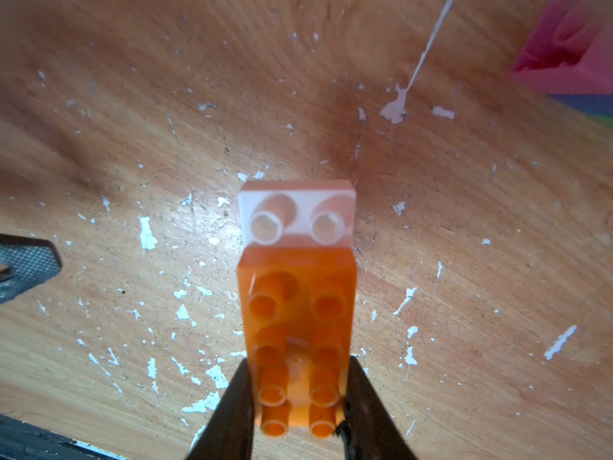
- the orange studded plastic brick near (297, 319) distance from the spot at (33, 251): 4.6 inches.
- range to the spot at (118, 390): 7.8 inches.
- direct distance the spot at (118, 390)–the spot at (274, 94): 9.2 inches.
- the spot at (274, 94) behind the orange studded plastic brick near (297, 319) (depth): 1.5 inches.
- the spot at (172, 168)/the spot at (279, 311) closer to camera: The spot at (279, 311).
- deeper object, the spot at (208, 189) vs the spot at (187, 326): The spot at (187, 326).
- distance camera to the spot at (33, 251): 4.1 inches.
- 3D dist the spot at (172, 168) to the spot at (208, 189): 0.8 inches.
